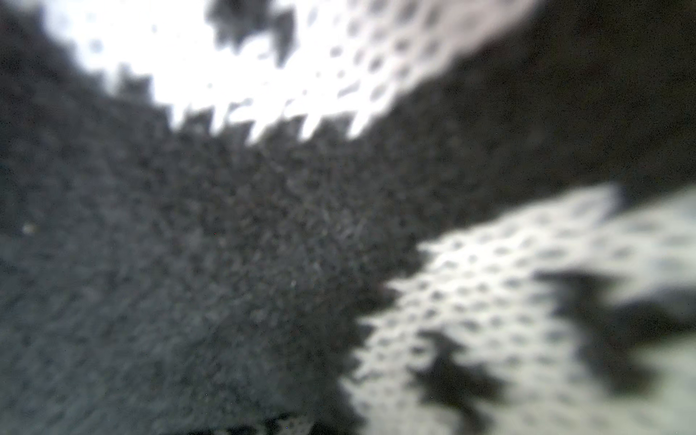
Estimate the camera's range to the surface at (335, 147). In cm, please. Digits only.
5.1

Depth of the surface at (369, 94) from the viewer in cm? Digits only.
5.3

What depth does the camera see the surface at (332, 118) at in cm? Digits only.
5.4

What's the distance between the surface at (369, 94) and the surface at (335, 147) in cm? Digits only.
1.4

